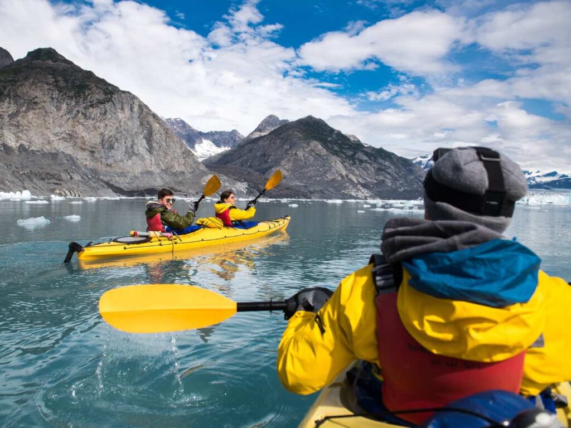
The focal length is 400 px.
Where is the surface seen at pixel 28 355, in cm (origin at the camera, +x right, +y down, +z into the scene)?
(-256, 141, 392)

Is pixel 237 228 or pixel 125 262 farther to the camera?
pixel 237 228

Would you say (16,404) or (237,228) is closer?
(16,404)

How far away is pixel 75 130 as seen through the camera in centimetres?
5641

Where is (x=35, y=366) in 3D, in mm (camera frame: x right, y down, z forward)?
(-2341, 1428, 3699)

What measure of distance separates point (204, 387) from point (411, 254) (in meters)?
2.74

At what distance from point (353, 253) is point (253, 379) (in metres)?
7.88

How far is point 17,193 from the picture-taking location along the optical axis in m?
43.2

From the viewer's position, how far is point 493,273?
127 centimetres

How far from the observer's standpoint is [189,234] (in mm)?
10984

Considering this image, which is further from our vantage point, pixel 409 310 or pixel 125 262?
pixel 125 262

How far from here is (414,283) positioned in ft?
4.41

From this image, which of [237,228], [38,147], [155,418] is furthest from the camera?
[38,147]

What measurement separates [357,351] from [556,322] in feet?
2.47

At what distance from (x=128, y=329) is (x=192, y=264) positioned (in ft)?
20.5

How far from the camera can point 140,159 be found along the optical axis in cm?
6203

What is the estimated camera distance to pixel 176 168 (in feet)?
220

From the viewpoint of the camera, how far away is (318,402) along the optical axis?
2170 millimetres

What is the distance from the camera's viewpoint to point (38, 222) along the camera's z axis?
15.3 metres

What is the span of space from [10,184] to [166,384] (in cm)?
5132

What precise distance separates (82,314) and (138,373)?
206 centimetres

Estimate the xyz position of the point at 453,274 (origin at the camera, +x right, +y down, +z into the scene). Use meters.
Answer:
(0.56, 0.20, 1.30)

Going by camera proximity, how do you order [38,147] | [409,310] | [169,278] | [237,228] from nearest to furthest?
1. [409,310]
2. [169,278]
3. [237,228]
4. [38,147]
